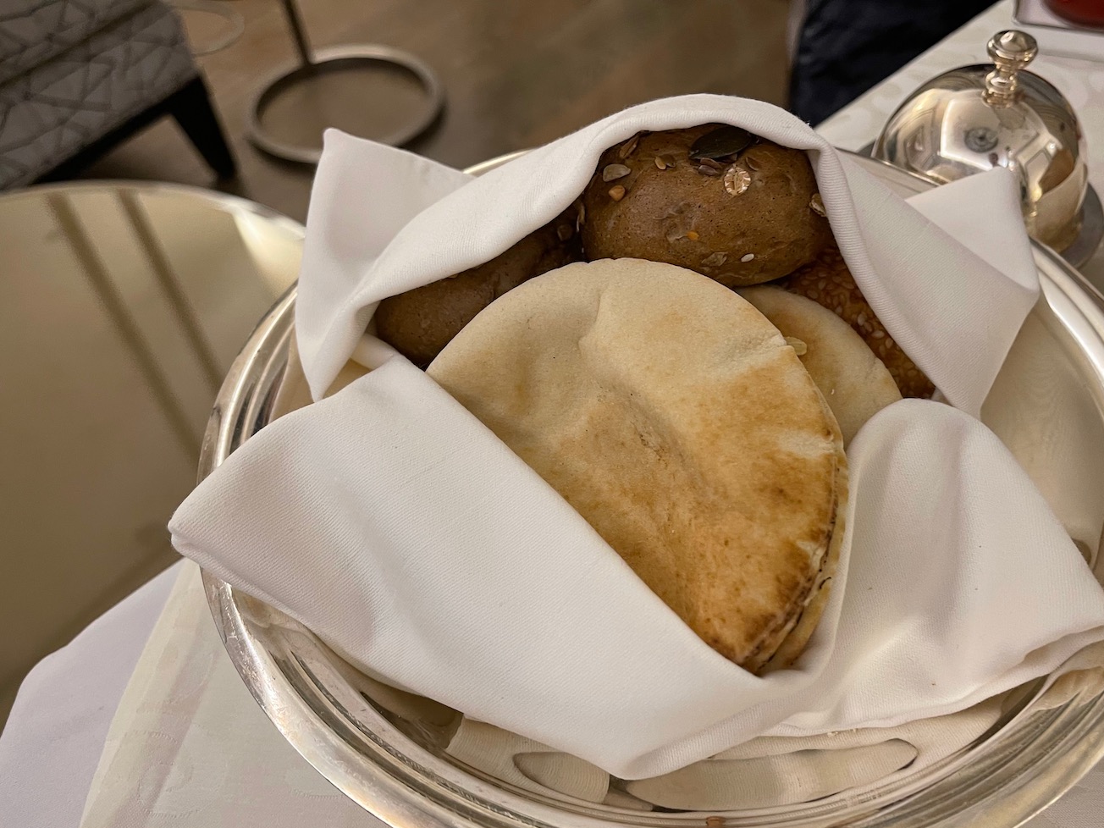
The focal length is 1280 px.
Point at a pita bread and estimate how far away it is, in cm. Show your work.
Location: (668, 441)
Opposite edges: (520, 289), (825, 601)
Size in the image = sqrt((825 - 520)^2 + (601 - 289)^2) = 436 px
Real size: about 13.4 cm
Depth = focal length * real size / size in the image = 1280 * 13.4 / 436 = 39.3 cm
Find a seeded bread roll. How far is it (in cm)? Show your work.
Location: (706, 205)
Opposite edges: (584, 192), (823, 215)
Size in the image = sqrt((823 - 584)^2 + (215 - 192)^2) = 240 px
Real size: about 8.2 cm
Depth = focal length * real size / size in the image = 1280 * 8.2 / 240 = 43.7 cm
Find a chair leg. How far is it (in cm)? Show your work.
Location: (203, 126)
Opposite edges: (182, 86), (230, 178)
Size in the image = sqrt((230 - 182)^2 + (178 - 86)^2) = 104 px
Real size: about 10.7 cm
Depth = focal length * real size / size in the image = 1280 * 10.7 / 104 = 131.7 cm
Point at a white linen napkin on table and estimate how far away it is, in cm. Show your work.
Location: (540, 573)
Opposite edges: (223, 465), (1061, 528)
Size in the image = sqrt((1061 - 223)^2 + (528 - 465)^2) = 840 px
Real size: about 25.8 cm
Depth = focal length * real size / size in the image = 1280 * 25.8 / 840 = 39.3 cm
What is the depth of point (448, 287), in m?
0.456
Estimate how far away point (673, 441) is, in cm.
39.2
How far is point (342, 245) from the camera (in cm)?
49.3
